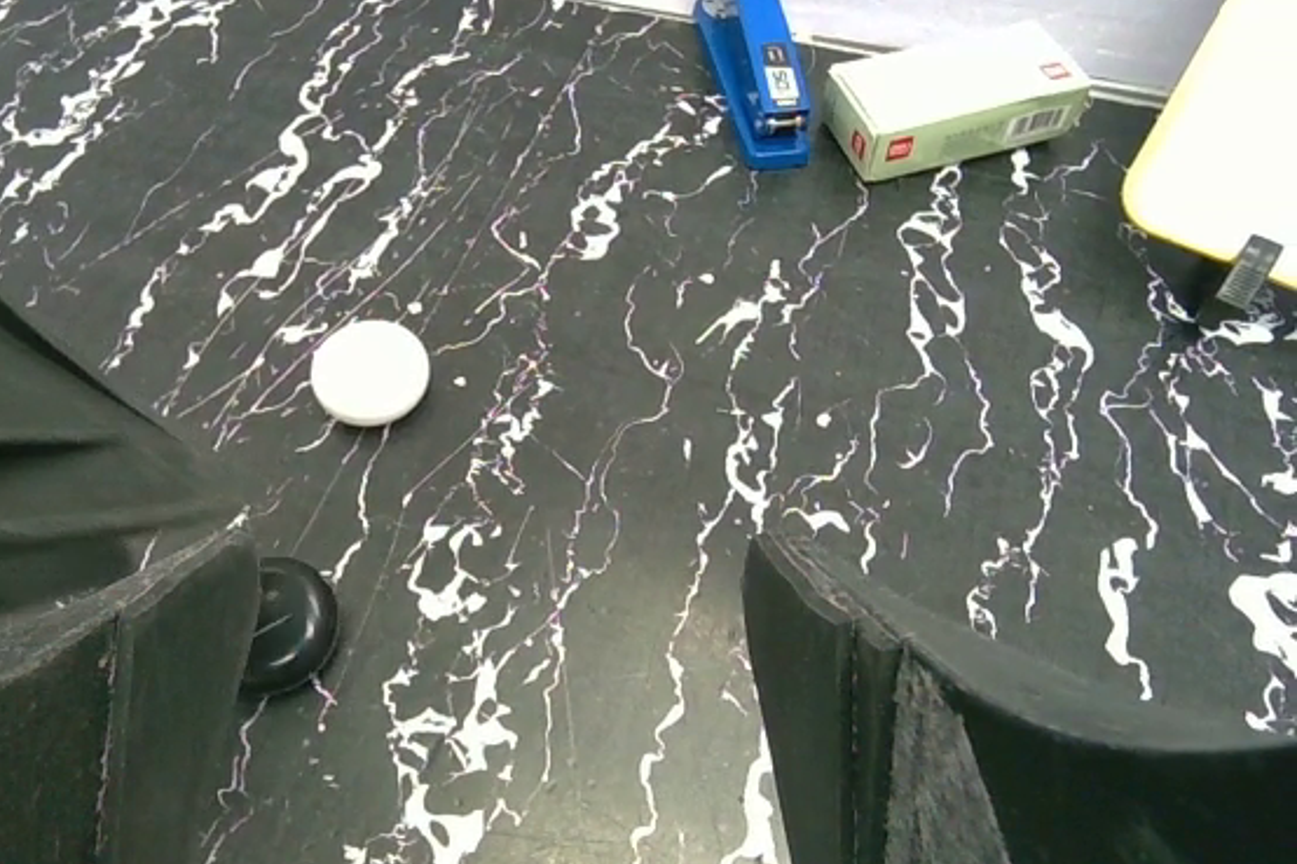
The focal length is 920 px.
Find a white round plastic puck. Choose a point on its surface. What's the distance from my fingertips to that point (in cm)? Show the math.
Where the fingertips would meet: at (499, 548), depth ≈ 14.9 cm
White round plastic puck: at (368, 378), depth ≈ 38.3 cm
Ahead = object depth − fingertip depth = 38.3 − 14.9 = 23.4 cm
Right of the fingertips ≈ -6.7 cm
Down from the fingertips ≈ -4.4 cm
Total distance = √(ahead² + right² + down²) = √(23.4² + (-6.7)² + (-4.4)²) = 24.7 cm
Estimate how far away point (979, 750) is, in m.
0.07
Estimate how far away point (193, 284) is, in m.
0.44
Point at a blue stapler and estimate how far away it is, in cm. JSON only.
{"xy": [743, 24], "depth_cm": 46.6}
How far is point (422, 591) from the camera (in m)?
0.35
